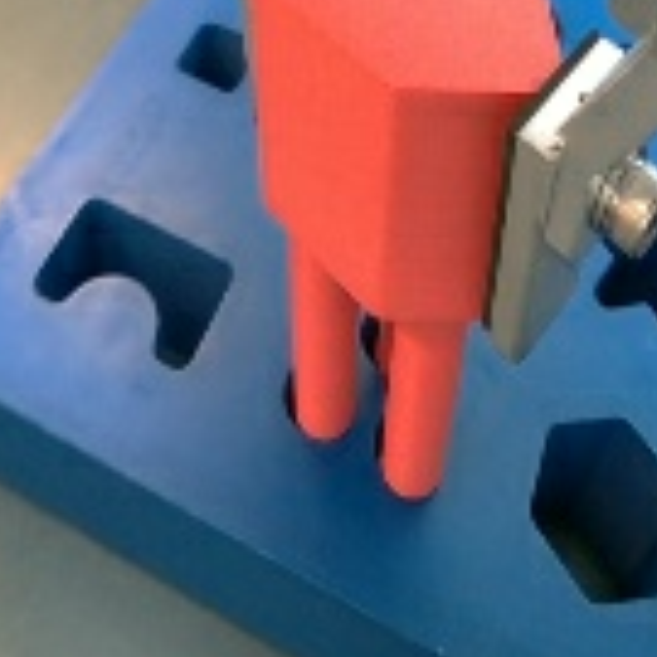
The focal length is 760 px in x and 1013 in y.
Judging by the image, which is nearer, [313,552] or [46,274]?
[313,552]

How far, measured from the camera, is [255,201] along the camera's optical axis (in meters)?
0.236

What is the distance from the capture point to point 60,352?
20.8cm

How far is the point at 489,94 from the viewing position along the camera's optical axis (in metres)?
0.112

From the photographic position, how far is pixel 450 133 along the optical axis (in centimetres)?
11.6

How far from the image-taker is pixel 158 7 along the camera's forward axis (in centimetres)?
27.5

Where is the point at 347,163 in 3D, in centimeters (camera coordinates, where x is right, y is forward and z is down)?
(0.3, 12.6, -2.0)

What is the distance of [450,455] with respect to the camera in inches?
7.86

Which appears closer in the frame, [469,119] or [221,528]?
[469,119]

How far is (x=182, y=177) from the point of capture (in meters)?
0.239

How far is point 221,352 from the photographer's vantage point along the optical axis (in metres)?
0.210

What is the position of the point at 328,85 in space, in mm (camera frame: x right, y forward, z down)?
(0, 122, -29)

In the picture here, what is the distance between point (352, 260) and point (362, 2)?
3.3 cm

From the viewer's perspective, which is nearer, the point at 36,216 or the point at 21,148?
the point at 36,216

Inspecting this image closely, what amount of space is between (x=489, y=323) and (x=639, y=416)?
9.5 cm

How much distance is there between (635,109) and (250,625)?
162 mm

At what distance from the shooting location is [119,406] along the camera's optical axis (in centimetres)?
20.1

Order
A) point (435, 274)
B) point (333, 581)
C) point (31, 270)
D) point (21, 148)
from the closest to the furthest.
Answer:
point (435, 274) → point (333, 581) → point (31, 270) → point (21, 148)

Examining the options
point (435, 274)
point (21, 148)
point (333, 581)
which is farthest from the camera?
point (21, 148)

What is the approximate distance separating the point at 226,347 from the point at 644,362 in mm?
120

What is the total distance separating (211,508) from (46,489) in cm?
6.4

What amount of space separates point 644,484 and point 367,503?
0.082 metres

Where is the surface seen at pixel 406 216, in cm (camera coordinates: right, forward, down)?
(1.3, 12.4, -1.4)
